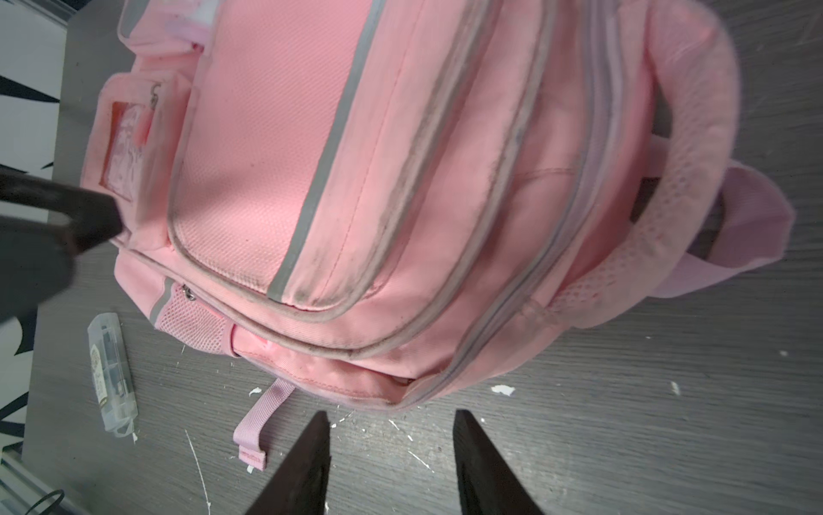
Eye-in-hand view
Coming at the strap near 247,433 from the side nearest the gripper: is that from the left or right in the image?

right

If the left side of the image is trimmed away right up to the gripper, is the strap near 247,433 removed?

yes

